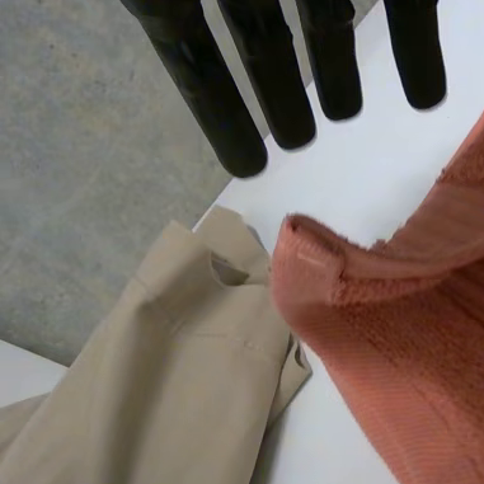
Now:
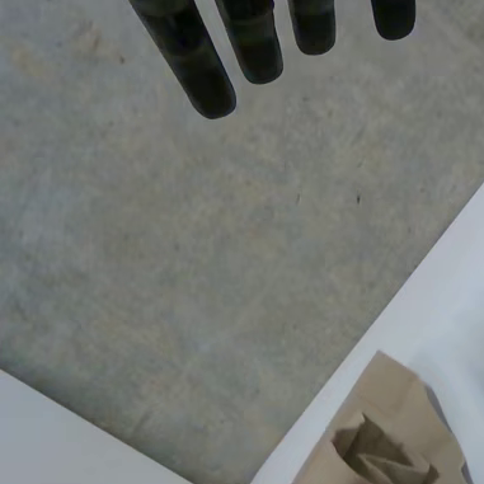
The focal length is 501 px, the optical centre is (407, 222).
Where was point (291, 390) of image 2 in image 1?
[134, 264]
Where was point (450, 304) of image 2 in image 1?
[279, 169]
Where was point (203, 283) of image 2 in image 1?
[29, 158]
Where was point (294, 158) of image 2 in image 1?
[124, 32]
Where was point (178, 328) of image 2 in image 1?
[2, 203]
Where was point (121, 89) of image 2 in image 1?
out of view
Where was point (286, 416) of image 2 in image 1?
hidden
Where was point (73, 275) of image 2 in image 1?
out of view
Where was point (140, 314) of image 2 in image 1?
out of view
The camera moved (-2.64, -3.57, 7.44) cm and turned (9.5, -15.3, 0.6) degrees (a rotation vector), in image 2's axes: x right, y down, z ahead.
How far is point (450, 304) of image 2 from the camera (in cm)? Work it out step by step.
In image 1: (279, 169)
Lens distortion: small
Without the rotation = (279, 169) rotated by (-9.5, 15.3, -0.6) degrees = (416, 254)
Shift in y = 254 − 304 = -50 px
Pixels from centre = 254 − 222 = 32 px
Depth = (focal length × move down − pixels from centre × move ahead) / shift = (501 × (-3.57) − 32 × 7.44) / (-50) = (-1788.57 − 238.08) / (-50) = -2026.65 / (-50) = 40.5 cm
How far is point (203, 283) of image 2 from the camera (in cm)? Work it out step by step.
In image 1: (29, 158)
Lens distortion: too large to triangulate
Depth ≈ 53.4 cm
